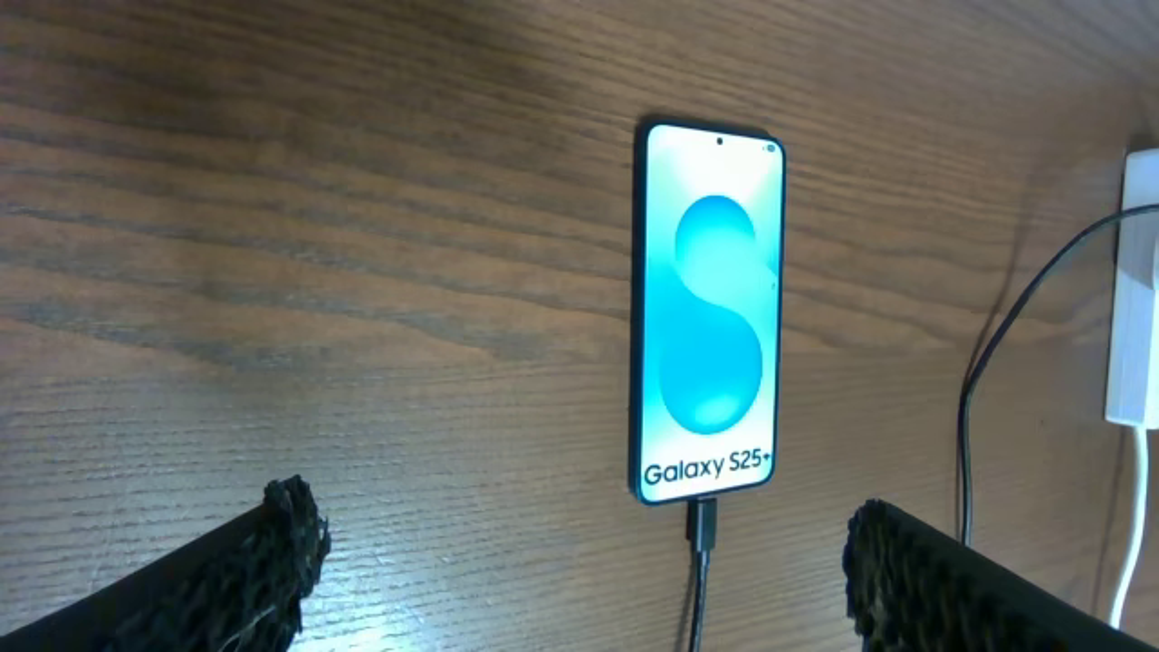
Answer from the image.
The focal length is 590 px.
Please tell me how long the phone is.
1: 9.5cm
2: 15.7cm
2
